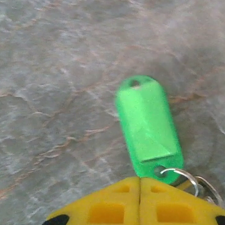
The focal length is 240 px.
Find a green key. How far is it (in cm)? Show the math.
Position in the image: (147, 126)
Opposite edges: (124, 138), (174, 123)
Size in the image = sqrt((174 - 124)^2 + (138 - 123)^2) = 52 px
Actual size: about 2.2 cm
Depth = focal length * actual size / size in the image = 240 * 2.2 / 52 = 10.2 cm
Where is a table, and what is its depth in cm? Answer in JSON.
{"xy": [35, 46], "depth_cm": 11.0}
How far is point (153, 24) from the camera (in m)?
0.100
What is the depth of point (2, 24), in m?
0.112
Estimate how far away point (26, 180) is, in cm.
11.9
